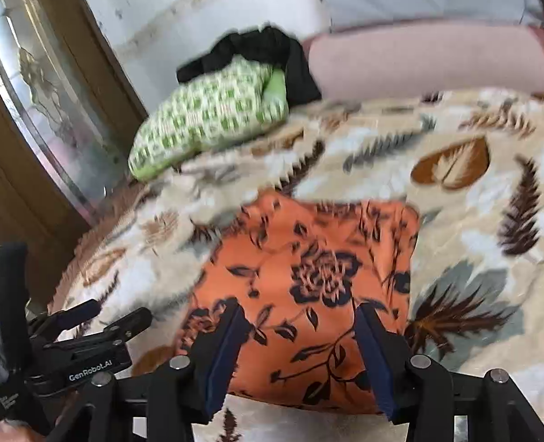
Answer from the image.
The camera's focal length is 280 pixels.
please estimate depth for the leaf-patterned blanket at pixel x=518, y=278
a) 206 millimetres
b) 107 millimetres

a) 206 millimetres

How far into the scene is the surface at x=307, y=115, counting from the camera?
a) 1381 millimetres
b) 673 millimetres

b) 673 millimetres

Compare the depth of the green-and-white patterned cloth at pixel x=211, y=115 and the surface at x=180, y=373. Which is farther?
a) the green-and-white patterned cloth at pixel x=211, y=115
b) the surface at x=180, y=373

a) the green-and-white patterned cloth at pixel x=211, y=115

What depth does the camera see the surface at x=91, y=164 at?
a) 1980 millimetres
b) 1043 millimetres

b) 1043 millimetres

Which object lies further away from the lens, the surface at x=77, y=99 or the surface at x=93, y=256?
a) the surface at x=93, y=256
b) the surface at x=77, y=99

b) the surface at x=77, y=99

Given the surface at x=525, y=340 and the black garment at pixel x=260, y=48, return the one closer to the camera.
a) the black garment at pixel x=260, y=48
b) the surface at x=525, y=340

b) the surface at x=525, y=340

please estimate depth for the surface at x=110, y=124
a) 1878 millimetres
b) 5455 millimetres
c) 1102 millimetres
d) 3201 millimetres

c) 1102 millimetres

